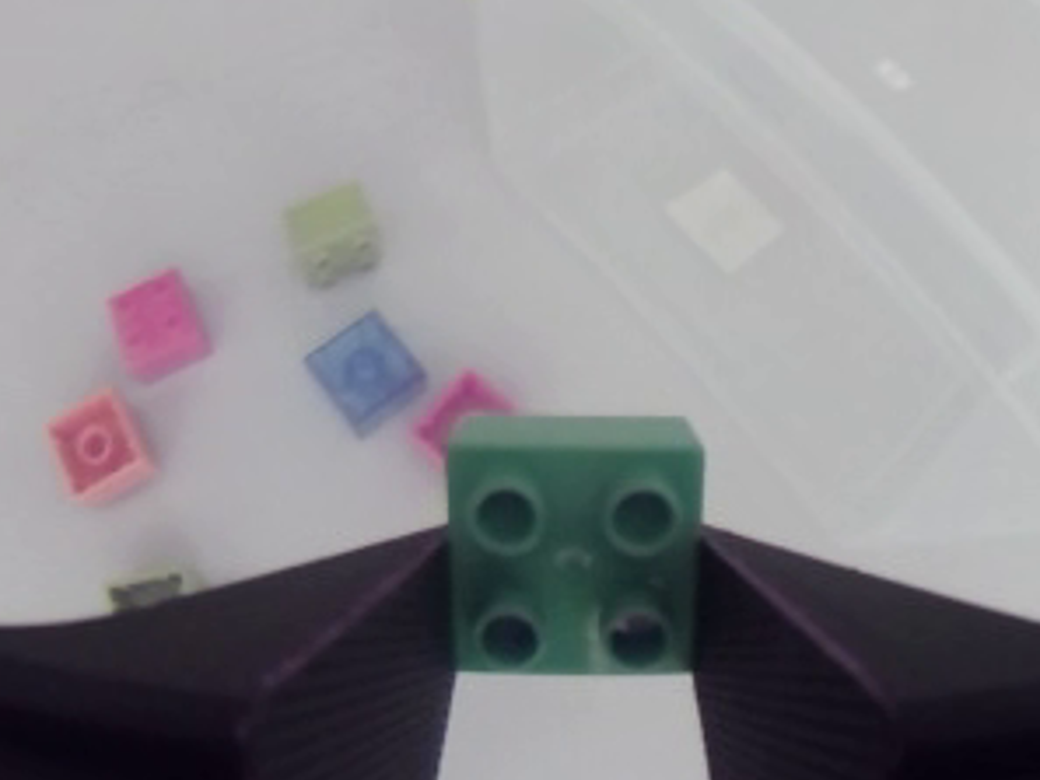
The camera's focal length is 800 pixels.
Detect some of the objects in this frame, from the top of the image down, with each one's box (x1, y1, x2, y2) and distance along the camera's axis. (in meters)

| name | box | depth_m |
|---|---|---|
| olive green toy block | [284, 182, 382, 287] | 0.277 |
| pink toy block | [109, 269, 210, 381] | 0.264 |
| blue toy block | [305, 311, 427, 437] | 0.270 |
| pink toy block | [413, 371, 515, 462] | 0.274 |
| pink toy block | [49, 388, 154, 504] | 0.249 |

